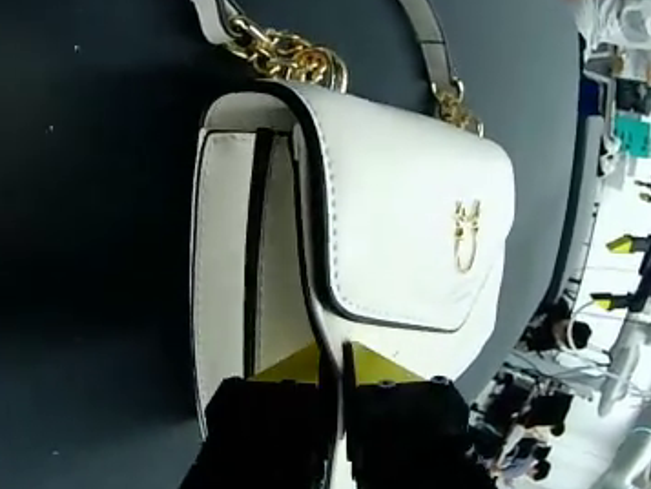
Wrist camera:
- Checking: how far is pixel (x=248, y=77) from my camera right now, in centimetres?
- I'd estimate 13.5 centimetres.
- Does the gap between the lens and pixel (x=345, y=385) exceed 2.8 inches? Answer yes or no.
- Yes.
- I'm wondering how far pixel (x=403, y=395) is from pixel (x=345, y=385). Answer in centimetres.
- It comes to 1.7 centimetres.
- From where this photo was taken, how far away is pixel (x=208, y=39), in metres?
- I'd say 0.118 metres.
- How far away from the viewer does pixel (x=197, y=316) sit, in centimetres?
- It's 13.1 centimetres away.
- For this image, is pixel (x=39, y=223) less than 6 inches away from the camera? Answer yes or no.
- Yes.
